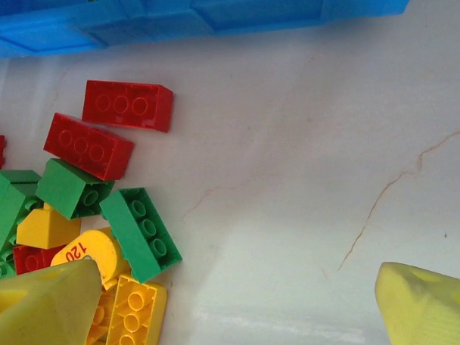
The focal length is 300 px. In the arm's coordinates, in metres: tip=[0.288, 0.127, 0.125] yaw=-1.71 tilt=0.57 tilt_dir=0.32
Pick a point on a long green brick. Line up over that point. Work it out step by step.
Long green brick: at (20, 200)
Where the gripper would land: (283, 225)
Gap right in the picture ≈ -0.198 m
Gap up in the picture ≈ 0.016 m
Picture right, in the arm's axes = (cos(yaw), sin(yaw)) = (cos(-1.71), sin(-1.71)) = (-0.139, -0.990)
Picture up, in the arm's axes = (-sin(yaw), cos(yaw)) = (0.990, -0.139)
Move = gap right × picture right + gap up × picture up = -0.198 × (-0.139, -0.990) + 0.016 × (0.990, -0.139) = (0.043, 0.194) m
Goal = tip + move = (0.288, 0.127) + (0.043, 0.194) = (0.331, 0.321) m
Distance to move = √(0.043² + 0.194²) = 0.199 m
Already lined up (within 0.02 m)? 0.199 ≥ 0.02, so no
